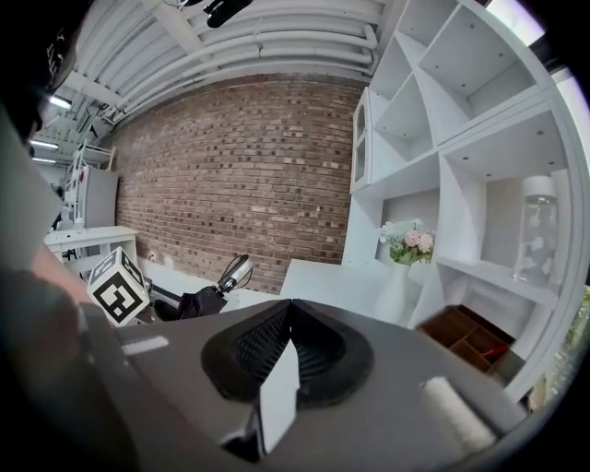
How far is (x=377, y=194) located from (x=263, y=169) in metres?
0.85

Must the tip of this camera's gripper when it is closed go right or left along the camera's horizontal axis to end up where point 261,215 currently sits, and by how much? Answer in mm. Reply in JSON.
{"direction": "left", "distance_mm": 234}

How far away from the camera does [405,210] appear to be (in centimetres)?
64.2

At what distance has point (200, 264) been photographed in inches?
46.15

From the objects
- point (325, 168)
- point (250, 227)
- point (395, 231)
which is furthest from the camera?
point (250, 227)

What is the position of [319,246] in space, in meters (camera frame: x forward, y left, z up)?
(1.066, -0.216, -0.120)

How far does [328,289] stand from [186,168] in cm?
155.9

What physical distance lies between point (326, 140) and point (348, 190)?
437 mm

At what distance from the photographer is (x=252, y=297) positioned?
0.57 meters

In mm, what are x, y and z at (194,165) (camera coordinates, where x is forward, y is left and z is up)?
(1081, 913, 622)

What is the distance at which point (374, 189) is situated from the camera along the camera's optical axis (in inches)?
25.98

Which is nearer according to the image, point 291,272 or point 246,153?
point 291,272

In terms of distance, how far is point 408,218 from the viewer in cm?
60.9

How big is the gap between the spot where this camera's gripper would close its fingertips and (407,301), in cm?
65.1

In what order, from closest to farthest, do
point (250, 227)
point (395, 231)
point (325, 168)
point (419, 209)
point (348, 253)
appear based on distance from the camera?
1. point (395, 231)
2. point (419, 209)
3. point (348, 253)
4. point (325, 168)
5. point (250, 227)

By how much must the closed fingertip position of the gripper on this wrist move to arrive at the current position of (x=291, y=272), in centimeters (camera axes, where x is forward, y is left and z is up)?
(63.8, -0.7, -17.4)

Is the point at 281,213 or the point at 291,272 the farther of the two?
the point at 281,213

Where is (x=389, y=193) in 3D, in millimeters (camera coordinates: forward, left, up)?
(659, -539, 211)

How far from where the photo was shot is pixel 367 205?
2.831 ft

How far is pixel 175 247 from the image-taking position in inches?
46.48

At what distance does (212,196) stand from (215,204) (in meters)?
0.07

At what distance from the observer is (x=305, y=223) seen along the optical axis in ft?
3.47

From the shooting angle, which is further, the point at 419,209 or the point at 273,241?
the point at 273,241

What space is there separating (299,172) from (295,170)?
0.119 ft

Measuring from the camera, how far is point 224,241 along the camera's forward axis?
3.698ft

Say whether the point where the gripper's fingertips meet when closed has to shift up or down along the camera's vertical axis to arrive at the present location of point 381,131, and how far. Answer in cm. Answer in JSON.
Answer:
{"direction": "up", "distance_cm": 57.4}

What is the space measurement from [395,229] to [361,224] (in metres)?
0.57
